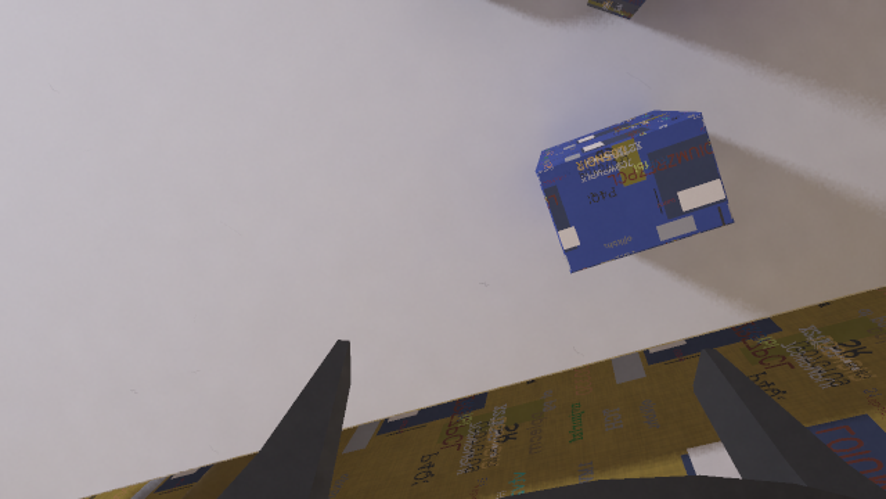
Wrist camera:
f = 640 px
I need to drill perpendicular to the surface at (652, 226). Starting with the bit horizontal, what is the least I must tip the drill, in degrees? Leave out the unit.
90

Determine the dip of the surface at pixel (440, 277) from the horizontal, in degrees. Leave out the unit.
0

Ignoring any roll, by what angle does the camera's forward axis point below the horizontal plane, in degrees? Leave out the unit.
74

